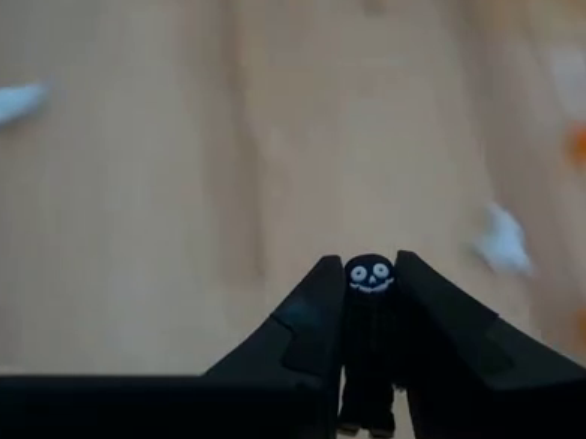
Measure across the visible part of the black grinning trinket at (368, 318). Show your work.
Real size ≈ 3.4 cm
Opposite edges: (367, 429), (369, 255)
Size in pixels = √((369 - 367)² + (429 - 255)²) = 174 px
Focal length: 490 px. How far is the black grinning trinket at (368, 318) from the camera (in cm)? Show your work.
Distance = focal length · real size / size in pixels = 490 · 3.4 / 174 = 9.6 cm
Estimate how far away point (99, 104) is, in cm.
22.0
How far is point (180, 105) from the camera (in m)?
0.226
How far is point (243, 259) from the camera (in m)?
0.202
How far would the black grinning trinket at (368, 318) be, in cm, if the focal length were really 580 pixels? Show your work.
Distance = focal length · real size / size in pixels = 580 · 3.4 / 174 = 11.3 cm
